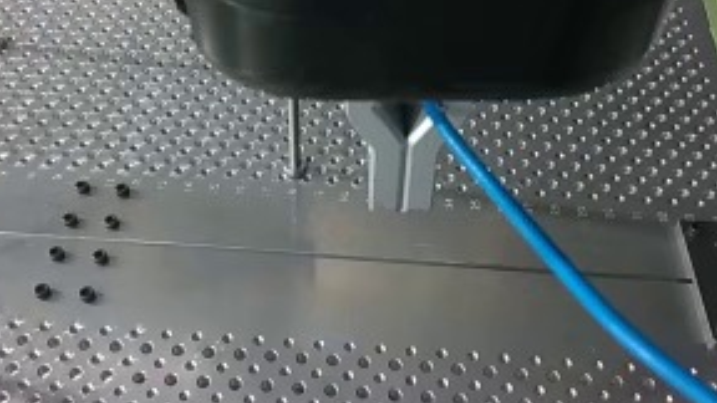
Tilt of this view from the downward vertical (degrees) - 38°
